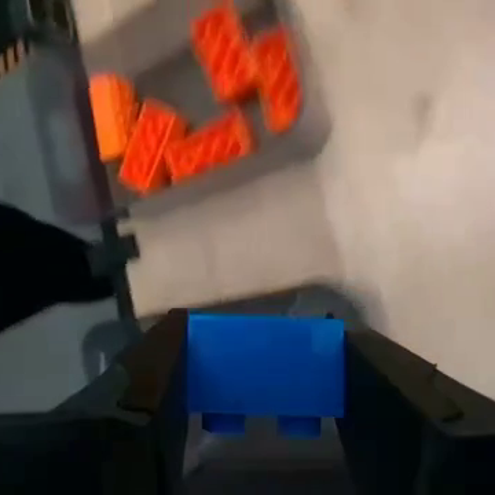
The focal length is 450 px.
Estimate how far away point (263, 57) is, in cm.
29.6
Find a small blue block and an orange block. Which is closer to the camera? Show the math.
Small blue block: at (217, 424), depth ~ 9.0 cm
Orange block: at (160, 128), depth ~ 33.8 cm
Comparison: 9.0 < 33.8
Closer to the camera: small blue block
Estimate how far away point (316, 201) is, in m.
0.308
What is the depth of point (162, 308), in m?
0.375
